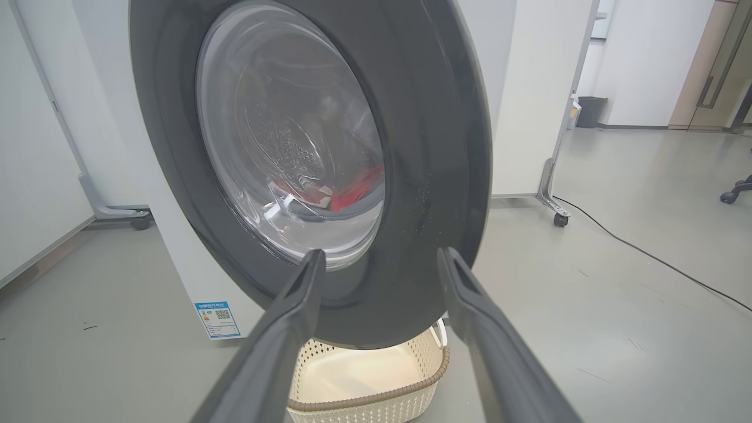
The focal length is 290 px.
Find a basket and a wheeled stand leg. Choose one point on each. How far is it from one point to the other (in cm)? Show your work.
Basket: pixel (356, 385), depth ~ 51.9 cm
Wheeled stand leg: pixel (544, 197), depth ~ 113.6 cm
Gap across the image ~ 80.9 cm
Depth gap = 113.6 - 51.9 = 61.7 cm
Distance = sqrt(gap across the image**2 + depth gap**2) = sqrt(80.9**2 + 61.7**2) = 101.7 cm
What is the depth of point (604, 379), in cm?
52.9
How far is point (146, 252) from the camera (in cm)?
86.8
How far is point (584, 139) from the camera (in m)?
2.23
